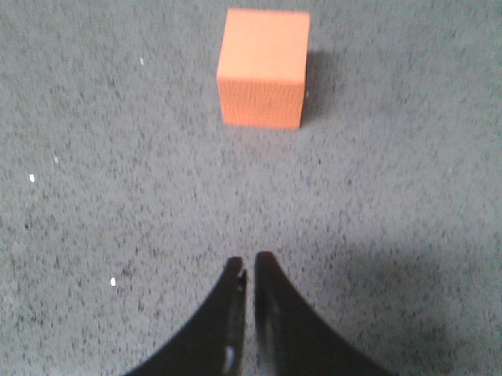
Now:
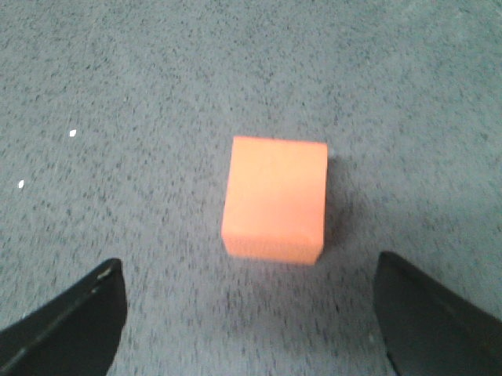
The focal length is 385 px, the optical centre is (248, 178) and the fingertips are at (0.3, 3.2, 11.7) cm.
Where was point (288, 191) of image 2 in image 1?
[275, 45]
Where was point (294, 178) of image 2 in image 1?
[280, 37]
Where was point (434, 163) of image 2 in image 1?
[408, 54]
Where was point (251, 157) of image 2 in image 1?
[243, 23]
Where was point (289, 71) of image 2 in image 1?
out of view
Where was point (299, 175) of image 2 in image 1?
[284, 34]
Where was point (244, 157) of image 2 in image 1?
[237, 22]
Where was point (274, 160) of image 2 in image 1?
[263, 24]
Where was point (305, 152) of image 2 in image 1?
[290, 18]
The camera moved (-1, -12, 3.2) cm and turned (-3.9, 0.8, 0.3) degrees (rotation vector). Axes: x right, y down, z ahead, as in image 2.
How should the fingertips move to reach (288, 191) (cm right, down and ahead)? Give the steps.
Same point in image 1: (275, 45)
Lens distortion: small
With the camera's turn undone = (275, 45) rotated by (3.9, -0.8, -0.3) degrees = (269, 15)
Shift in y = 15 - 191 = -176 px
Pixels from centre = 15 - 178 = -163 px
Depth = (focal length * move down - pixels from centre * move ahead) / shift = (385 * (-12) - (-163) * 3.2) / (-176) = (-4620 - (-521.6)) / (-176) = -4098.4 / (-176) = 23.3 cm
Right of the camera = (x - centre x) * depth / focal length = (288 - 248) * 23.3 / 385 = 2.4 cm
Down from the camera = (y - centre y) * depth / focal length = (191 - 178) * 23.3 / 385 = 0.8 cm
From the fingertips = (right, down, depth) - fingertips = (2.4, 0.8, 23.3) - (0.3, 3.2, 11.7) = (2.1, -2.4, 11.6) cm
Would closing now pinch that exact spot? no
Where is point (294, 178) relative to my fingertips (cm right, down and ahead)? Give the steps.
Same point in image 1: (280, 37)
Lens distortion: small
With the camera's turn undone = (280, 37) rotated by (3.9, -0.8, -0.3) degrees = (275, 6)
Shift in y = 6 - 178 = -172 px
Pixels from centre = 6 - 178 = -172 px
Depth = (focal length * move down - pixels from centre * move ahead) / shift = (385 * (-12) - (-172) * 3.2) / (-172) = (-4620 - (-550.4)) / (-172) = -4069.6 / (-172) = 23.7 cm
Right of the camera = (x - centre x) * depth / focal length = (294 - 248) * 23.7 / 385 = 2.8 cm
Down from the camera = (y - centre y) * depth / focal length = (178 - 178) * 23.7 / 385 = 0.0 cm
From the fingertips = (right, down, depth) - fingertips = (2.8, 0.0, 23.7) - (0.3, 3.2, 11.7) = (2.5, -3.2, 12.0) cm
Would closing now pinch that exact spot? no
